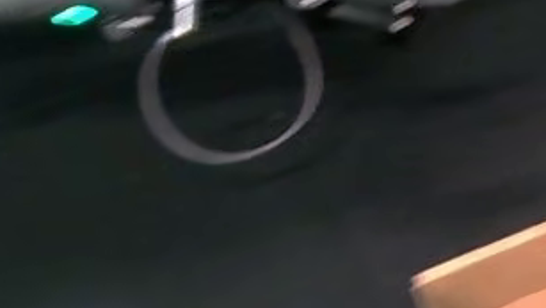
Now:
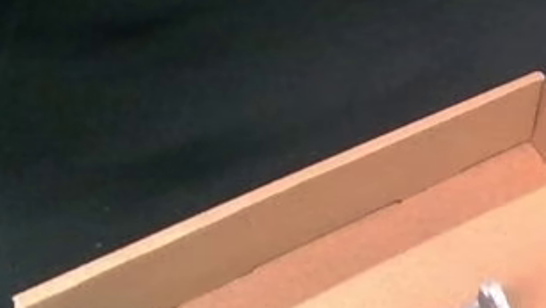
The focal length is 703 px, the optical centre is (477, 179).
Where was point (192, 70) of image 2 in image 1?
[503, 129]
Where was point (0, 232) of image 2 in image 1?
[377, 242]
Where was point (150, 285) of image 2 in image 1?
[504, 278]
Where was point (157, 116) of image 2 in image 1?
[481, 162]
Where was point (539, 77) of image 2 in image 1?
out of view
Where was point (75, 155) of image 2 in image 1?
[424, 189]
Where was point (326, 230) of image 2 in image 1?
out of view
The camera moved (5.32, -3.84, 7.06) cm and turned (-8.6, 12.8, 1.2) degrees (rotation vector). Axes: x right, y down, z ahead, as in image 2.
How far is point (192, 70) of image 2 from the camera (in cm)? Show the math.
Match in image 1: (503, 129)
Lens distortion: small
Corrected for the turn = (503, 129) rotated by (8.6, -12.8, -1.2) degrees = (341, 20)
Disparity in x = 341 - 192 = 149 px
Pixels from centre = 341 - 477 = -136 px
Depth = (focal length * move right - pixels from centre * move ahead) / disparity = (703 * 5.32 - (-136) * 7.06) / 149 = (3739.96 - (-960.16)) / 149 = 4700.12 / 149 = 31.5 cm
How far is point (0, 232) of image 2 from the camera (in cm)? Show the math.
Match in image 1: (377, 242)
Lens distortion: too large to triangulate
Depth ≈ 26.2 cm
